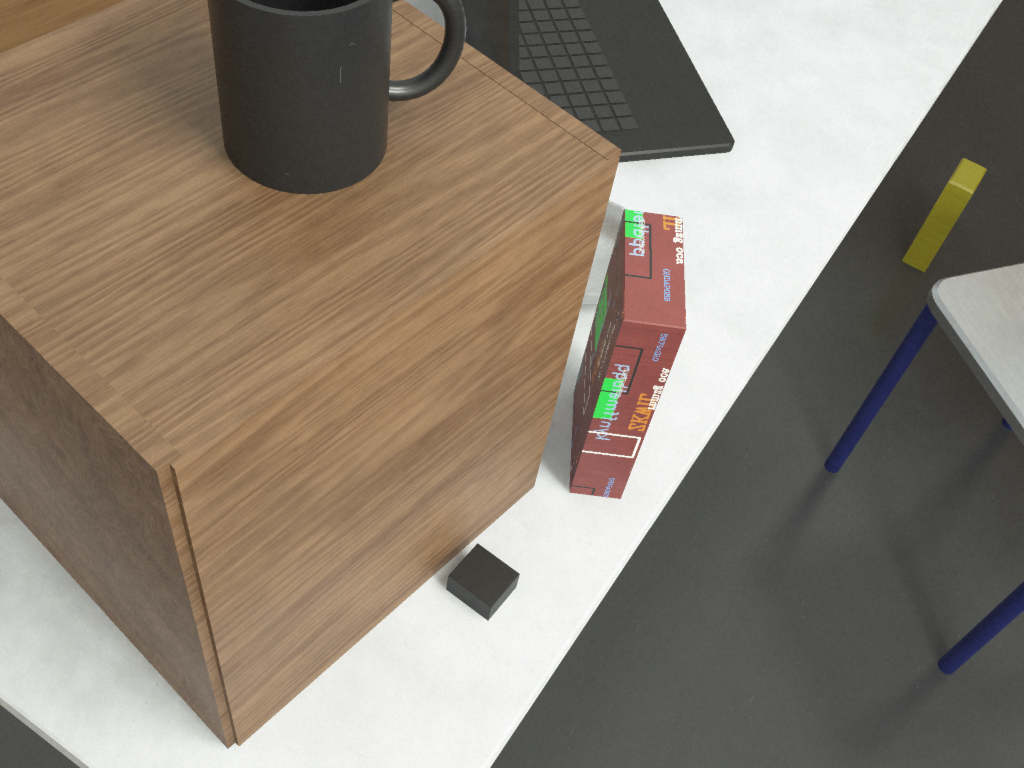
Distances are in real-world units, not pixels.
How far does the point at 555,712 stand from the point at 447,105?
1.22 meters

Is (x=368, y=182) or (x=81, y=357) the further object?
(x=368, y=182)

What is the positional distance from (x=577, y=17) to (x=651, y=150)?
0.20 m

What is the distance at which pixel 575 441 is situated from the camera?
31.78 inches

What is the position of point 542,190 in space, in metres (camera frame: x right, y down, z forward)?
(0.015, -0.094, 0.534)

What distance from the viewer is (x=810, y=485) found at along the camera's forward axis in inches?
74.90

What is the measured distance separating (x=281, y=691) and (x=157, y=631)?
3.67 inches

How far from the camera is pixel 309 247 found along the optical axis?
494 millimetres

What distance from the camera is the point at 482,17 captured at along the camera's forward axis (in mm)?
974

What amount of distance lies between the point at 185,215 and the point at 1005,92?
8.583 ft

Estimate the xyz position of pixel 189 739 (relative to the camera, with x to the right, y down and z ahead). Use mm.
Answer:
(-195, 215, 669)

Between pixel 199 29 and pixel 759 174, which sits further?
pixel 759 174

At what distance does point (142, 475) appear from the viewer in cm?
43.6

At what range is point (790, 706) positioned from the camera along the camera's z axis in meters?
1.66

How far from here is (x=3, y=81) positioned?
0.53m

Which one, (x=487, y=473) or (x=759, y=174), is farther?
(x=759, y=174)

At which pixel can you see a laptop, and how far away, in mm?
[605,70], 1087 mm

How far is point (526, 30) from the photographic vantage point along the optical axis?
1.11 metres
